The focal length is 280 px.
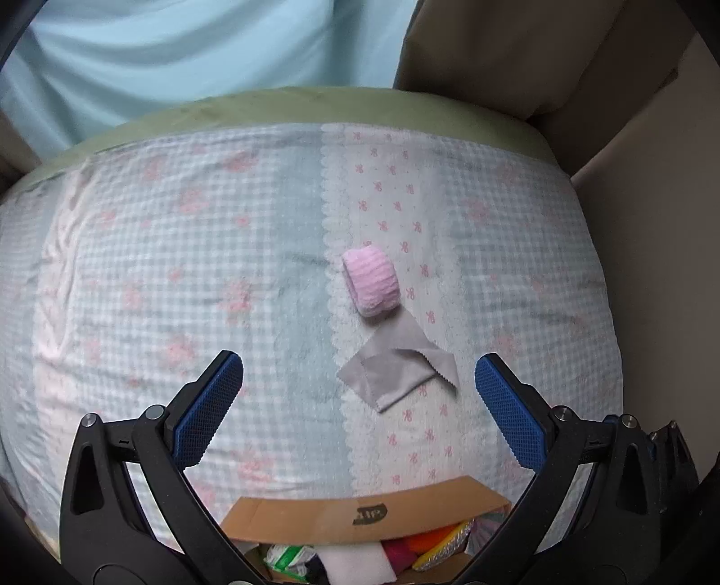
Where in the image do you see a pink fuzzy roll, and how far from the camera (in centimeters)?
(371, 283), 30.4 centimeters

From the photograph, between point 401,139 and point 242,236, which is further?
point 401,139

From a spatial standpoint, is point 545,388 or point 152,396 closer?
point 152,396

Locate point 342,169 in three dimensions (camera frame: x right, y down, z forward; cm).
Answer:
(-2.6, -15.3, 38.2)

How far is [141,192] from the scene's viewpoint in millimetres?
326

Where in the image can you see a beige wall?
(652, 224)

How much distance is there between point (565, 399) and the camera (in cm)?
33.2

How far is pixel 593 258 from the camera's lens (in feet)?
1.365

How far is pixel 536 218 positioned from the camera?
0.414 m

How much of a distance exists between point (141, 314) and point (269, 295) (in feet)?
0.620

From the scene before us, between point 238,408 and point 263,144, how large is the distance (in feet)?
1.216

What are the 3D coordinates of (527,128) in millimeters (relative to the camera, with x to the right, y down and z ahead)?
(395, -348, 502)

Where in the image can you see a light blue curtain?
[179, 54]

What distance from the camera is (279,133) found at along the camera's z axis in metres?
0.382

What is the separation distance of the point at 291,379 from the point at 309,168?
0.284 meters

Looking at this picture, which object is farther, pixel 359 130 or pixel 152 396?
pixel 359 130

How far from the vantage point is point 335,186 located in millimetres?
373

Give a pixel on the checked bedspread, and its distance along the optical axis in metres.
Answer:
(179, 269), 0.310 metres

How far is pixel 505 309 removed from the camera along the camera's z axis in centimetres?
36.0

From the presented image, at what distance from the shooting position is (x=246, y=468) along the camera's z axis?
0.850 feet

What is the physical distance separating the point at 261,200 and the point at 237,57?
493mm

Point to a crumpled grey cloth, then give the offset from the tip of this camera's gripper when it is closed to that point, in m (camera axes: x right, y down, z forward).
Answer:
[398, 366], offset (0.047, 0.073, 0.188)

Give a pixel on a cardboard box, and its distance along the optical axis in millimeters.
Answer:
(360,513), 224 millimeters
